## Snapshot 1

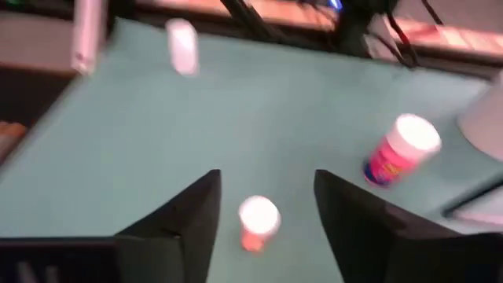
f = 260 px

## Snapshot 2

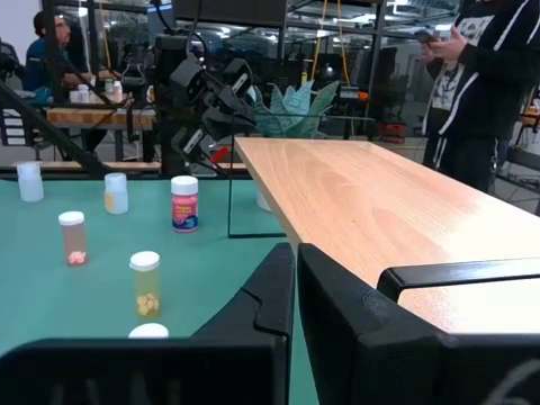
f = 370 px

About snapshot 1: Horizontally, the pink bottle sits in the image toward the right.
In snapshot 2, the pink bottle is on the left.
